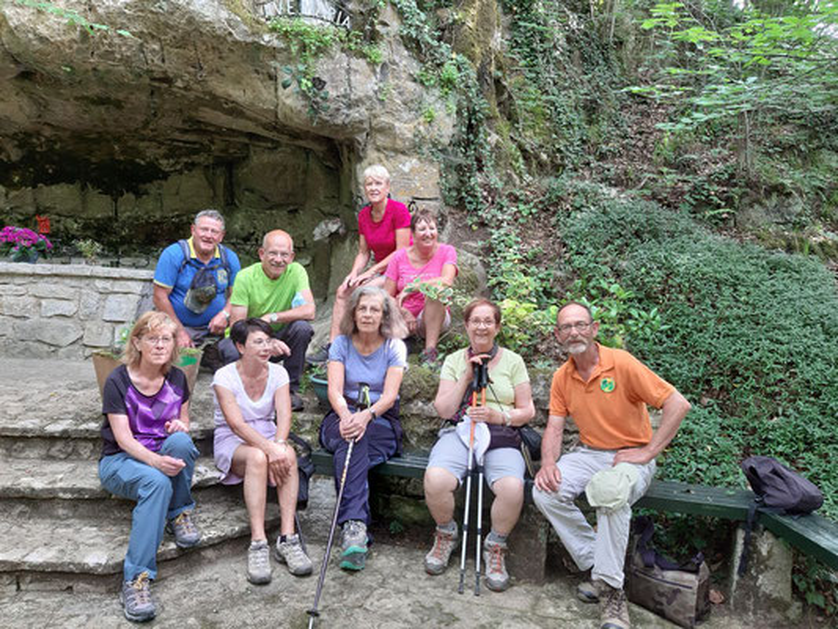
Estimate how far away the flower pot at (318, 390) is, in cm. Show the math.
Opposite edges: (319, 375), (322, 408)
Physical size ≈ 19.7 cm
Apparent size = sqrt((322 - 319)^2 + (408 - 375)^2) = 33 px
Focal length ≈ 610 px
Distance = focal length * physical size / apparent size = 610 * 19.7 / 33 = 364.2 cm
